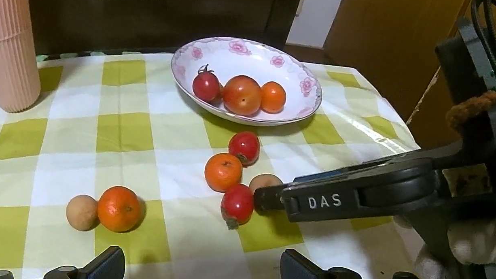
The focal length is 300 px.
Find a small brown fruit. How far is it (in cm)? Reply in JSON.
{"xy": [81, 213], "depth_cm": 20.8}
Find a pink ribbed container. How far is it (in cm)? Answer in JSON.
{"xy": [5, 28], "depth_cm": 21.3}
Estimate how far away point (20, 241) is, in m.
0.201
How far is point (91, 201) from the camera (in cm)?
21.5
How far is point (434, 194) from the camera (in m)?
0.110
